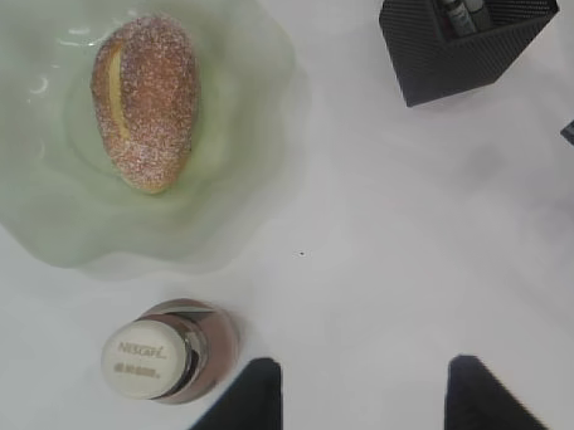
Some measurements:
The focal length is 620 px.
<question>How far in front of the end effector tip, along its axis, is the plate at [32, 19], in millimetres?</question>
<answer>330 millimetres.</answer>
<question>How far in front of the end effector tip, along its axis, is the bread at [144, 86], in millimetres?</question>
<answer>275 millimetres.</answer>
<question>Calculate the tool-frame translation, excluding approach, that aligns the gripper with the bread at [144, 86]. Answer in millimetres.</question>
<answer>Left: 128 millimetres, up: 25 millimetres.</answer>
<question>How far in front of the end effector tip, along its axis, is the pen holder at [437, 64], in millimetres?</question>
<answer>290 millimetres.</answer>
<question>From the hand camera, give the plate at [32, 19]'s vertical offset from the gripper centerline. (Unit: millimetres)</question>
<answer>Up: 60 millimetres.</answer>
